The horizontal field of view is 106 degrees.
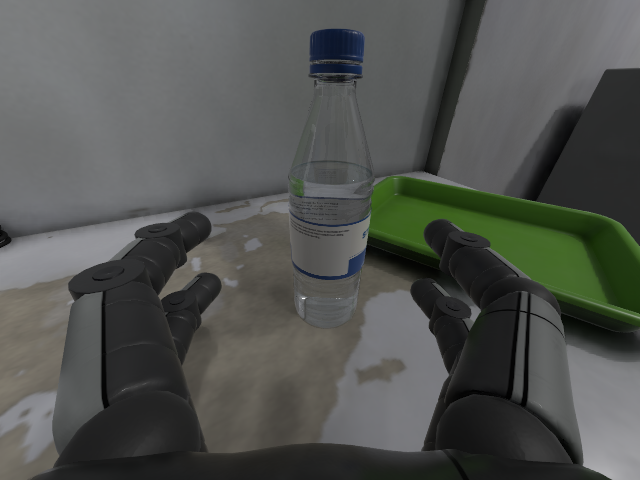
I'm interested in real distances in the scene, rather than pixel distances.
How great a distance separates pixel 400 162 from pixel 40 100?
64.1 cm

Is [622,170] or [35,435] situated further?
[622,170]

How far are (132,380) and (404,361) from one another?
0.670 ft

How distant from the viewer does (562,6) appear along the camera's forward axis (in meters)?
0.567

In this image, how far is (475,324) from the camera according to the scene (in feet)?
0.210

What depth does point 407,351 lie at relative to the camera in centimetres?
20.9

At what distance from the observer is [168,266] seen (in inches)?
3.49

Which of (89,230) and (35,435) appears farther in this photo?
(89,230)

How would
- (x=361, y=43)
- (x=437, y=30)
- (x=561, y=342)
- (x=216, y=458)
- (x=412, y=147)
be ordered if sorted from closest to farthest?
1. (x=216, y=458)
2. (x=561, y=342)
3. (x=361, y=43)
4. (x=437, y=30)
5. (x=412, y=147)

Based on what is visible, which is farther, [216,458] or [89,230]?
[89,230]

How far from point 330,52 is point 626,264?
1.311ft

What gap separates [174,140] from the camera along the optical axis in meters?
0.382

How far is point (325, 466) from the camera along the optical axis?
3.0 centimetres

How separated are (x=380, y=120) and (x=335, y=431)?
21.96 inches

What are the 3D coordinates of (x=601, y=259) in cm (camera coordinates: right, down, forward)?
(36.8, 2.5, 31.8)

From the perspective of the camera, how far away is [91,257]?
0.312 meters

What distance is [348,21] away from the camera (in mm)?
415

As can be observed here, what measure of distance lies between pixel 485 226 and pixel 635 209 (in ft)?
2.265

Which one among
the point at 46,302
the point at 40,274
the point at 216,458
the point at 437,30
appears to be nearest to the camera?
the point at 216,458

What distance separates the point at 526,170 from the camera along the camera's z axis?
86.3 cm

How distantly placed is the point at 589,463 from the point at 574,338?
0.112 m

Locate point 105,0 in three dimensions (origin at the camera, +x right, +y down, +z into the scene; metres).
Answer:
(-0.253, -0.282, 0.286)

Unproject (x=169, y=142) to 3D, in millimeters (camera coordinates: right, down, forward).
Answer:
(-235, -152, 380)
